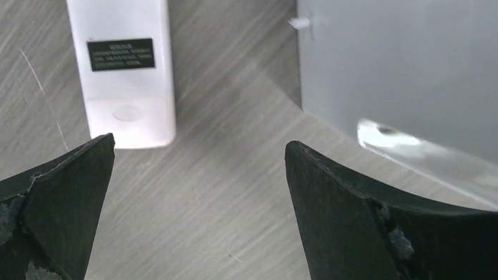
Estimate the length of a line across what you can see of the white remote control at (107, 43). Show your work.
Physical span ≈ 5.4 cm
Edge pixels: (74, 46), (169, 39)
Span in the image = √((169 - 74)² + (46 - 39)²) = 95 px
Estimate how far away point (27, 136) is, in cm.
21.1
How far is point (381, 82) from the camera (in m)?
0.118
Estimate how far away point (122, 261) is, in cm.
25.1
